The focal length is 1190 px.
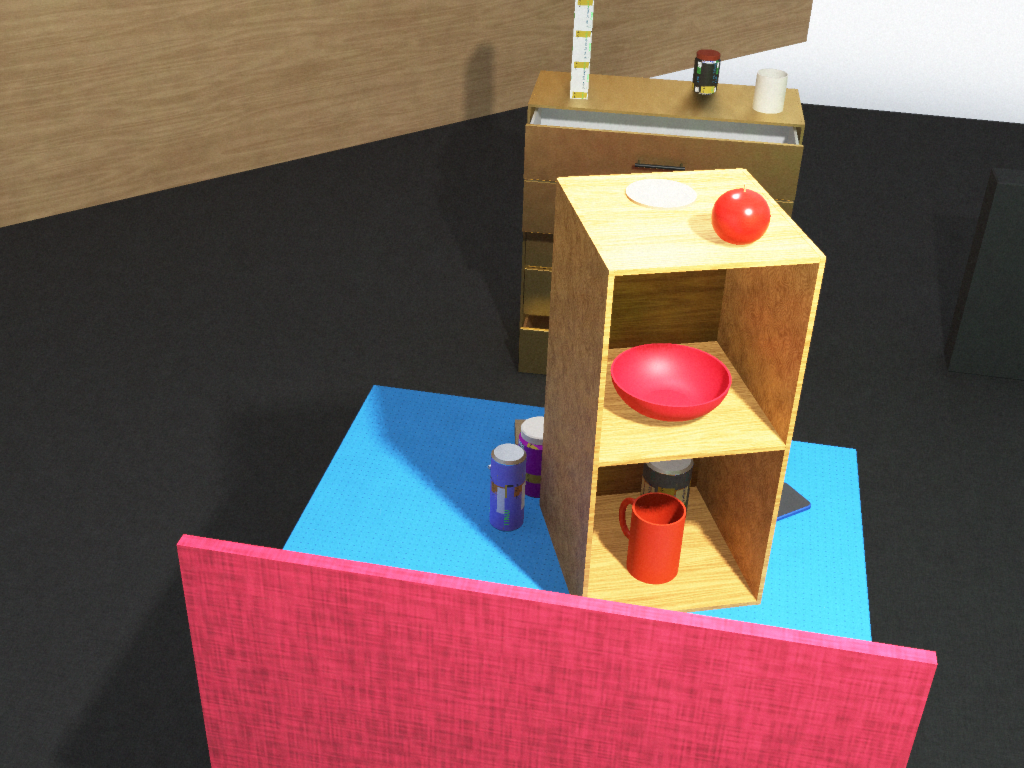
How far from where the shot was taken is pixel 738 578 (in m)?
1.752

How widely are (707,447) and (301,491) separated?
1.878 m

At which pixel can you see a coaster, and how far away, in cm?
[661, 194], 155.4 cm

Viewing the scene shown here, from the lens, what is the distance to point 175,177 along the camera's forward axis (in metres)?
4.903

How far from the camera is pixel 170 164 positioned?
486.4 cm

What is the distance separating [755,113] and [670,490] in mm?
1883

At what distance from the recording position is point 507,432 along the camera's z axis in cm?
206.4

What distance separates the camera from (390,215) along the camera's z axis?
4750 mm

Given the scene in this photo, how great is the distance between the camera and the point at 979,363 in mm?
3823

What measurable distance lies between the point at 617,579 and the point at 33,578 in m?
1.772

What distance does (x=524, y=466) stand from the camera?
178.5 centimetres

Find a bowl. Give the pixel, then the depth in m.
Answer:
(670, 381), 1.676 m

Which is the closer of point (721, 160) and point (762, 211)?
point (762, 211)

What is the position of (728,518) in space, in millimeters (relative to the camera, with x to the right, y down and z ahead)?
(326, 203, 1801)

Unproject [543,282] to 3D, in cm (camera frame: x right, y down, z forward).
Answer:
(9.7, -31.2, 367.0)

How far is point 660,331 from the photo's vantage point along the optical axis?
176.3 centimetres

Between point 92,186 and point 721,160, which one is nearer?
point 721,160

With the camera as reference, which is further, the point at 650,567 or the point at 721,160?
the point at 721,160

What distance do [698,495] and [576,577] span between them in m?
0.337
